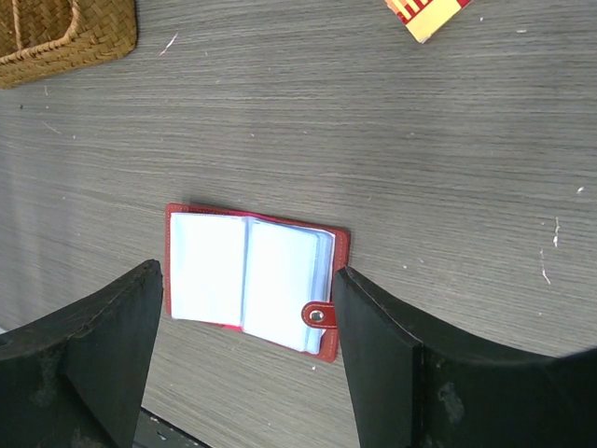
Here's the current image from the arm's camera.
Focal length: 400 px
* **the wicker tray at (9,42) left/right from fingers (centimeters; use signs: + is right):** -26
